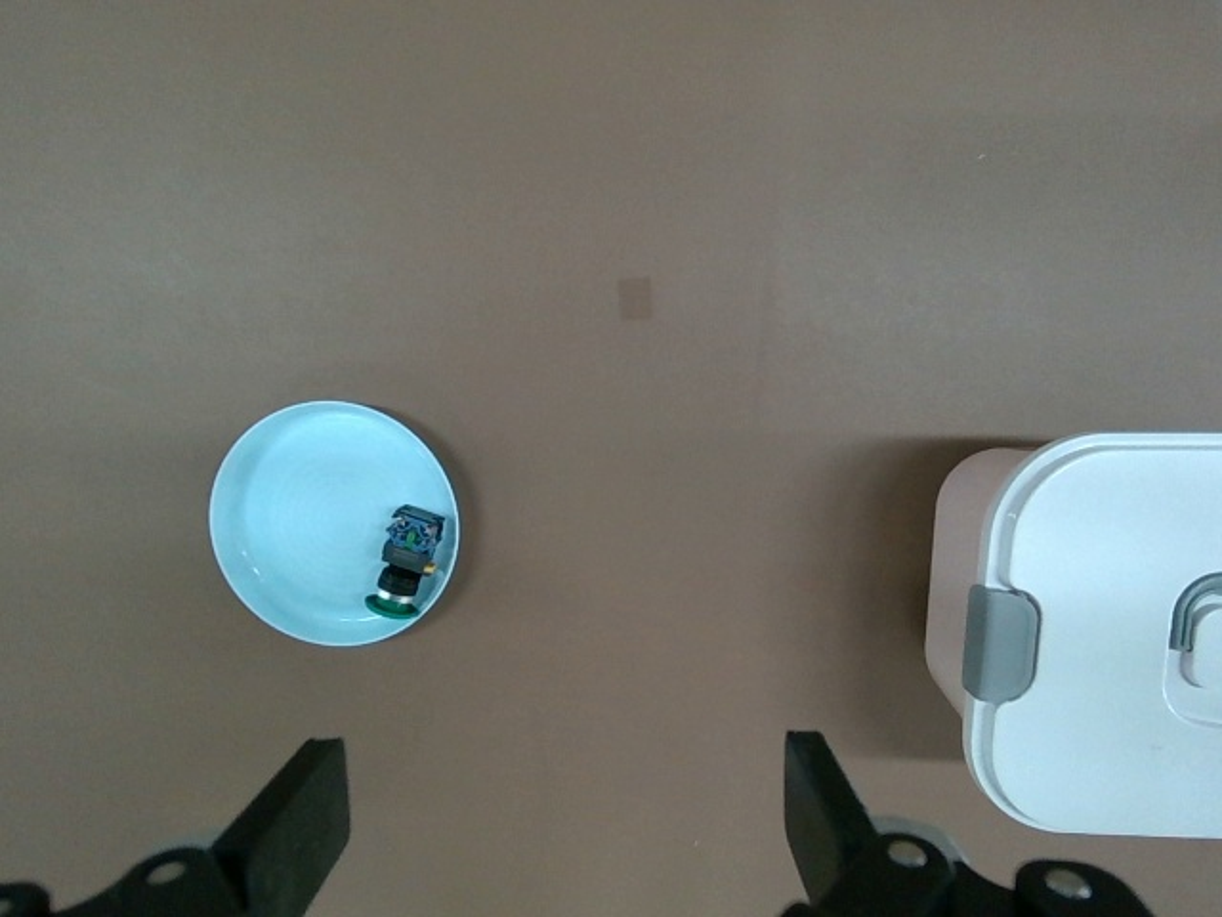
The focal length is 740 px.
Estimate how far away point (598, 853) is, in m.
0.599
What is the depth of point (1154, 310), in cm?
53.1
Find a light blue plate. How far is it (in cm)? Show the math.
Position in the image: (308, 491)
Edge pixels: (210, 523), (459, 523)
Size in the image = 459 - 210 = 249 px
Physical size ≈ 18.4 cm
Distance = focal length * physical size / size in the image = 740 * 18.4 / 249 = 54.7 cm
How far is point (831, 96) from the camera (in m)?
0.513
